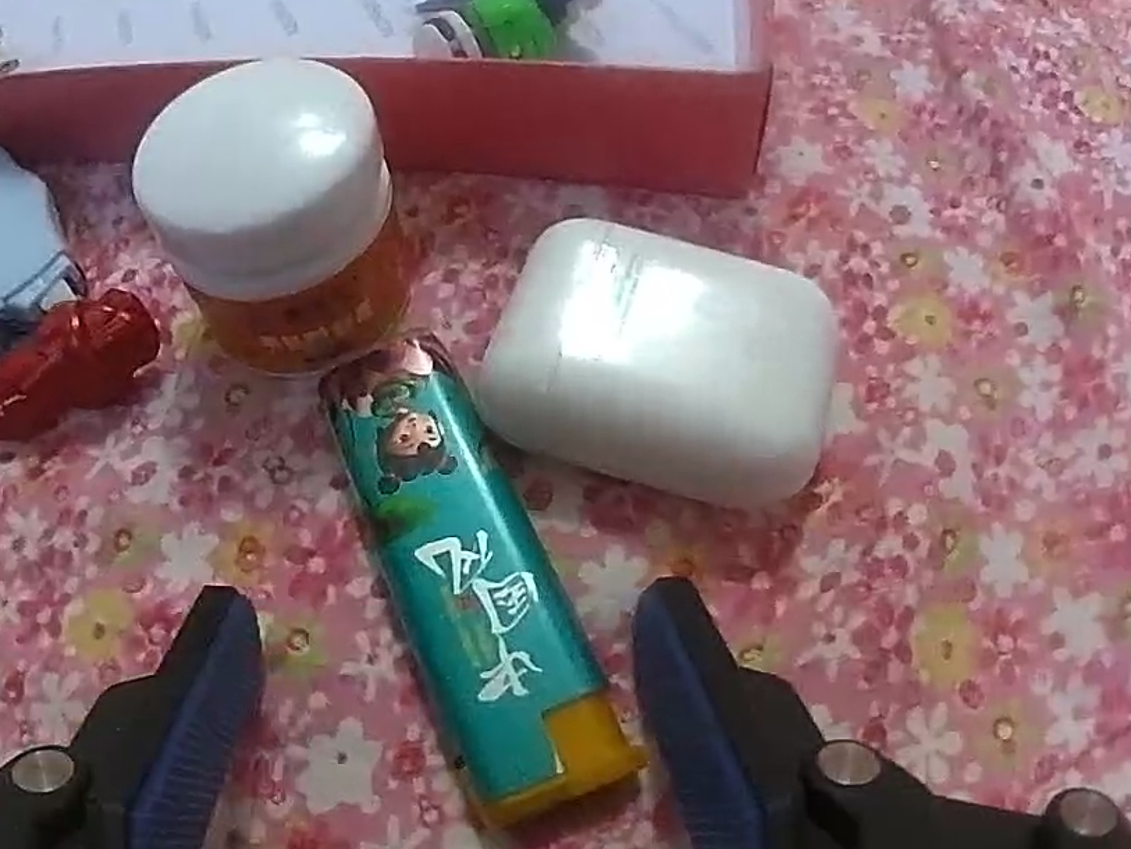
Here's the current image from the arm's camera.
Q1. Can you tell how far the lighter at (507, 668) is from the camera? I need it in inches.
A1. 4.4 inches

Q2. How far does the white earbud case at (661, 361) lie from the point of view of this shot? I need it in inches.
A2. 4.9 inches

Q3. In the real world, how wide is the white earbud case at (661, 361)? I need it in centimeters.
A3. 5.2 centimeters

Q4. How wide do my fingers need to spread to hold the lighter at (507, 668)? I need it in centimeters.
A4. 2.3 centimeters

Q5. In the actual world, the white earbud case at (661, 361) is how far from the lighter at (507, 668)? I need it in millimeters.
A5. 50 millimeters

